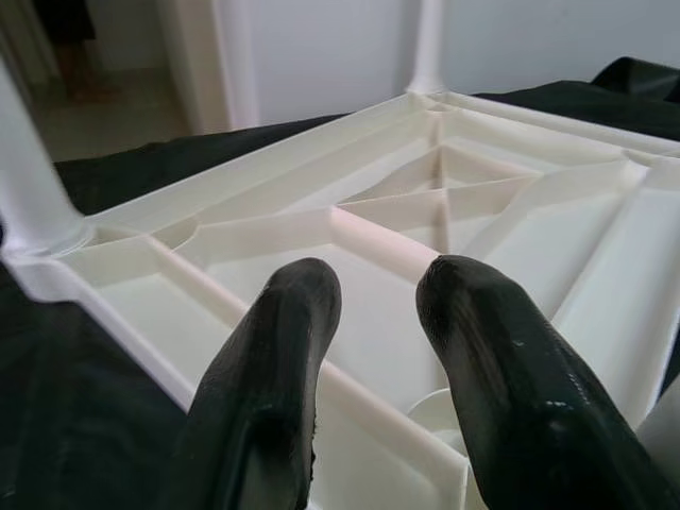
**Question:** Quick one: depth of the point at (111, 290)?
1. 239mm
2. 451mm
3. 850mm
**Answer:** 1. 239mm

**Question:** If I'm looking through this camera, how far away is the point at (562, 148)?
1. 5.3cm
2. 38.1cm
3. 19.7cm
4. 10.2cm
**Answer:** 2. 38.1cm

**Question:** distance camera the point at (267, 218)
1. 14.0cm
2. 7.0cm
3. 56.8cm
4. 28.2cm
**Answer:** 4. 28.2cm

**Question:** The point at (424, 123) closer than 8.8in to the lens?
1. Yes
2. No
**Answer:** 2. No

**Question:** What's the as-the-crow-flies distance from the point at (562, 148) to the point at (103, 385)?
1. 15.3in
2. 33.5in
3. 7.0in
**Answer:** 1. 15.3in

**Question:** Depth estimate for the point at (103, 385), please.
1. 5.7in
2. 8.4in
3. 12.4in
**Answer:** 2. 8.4in

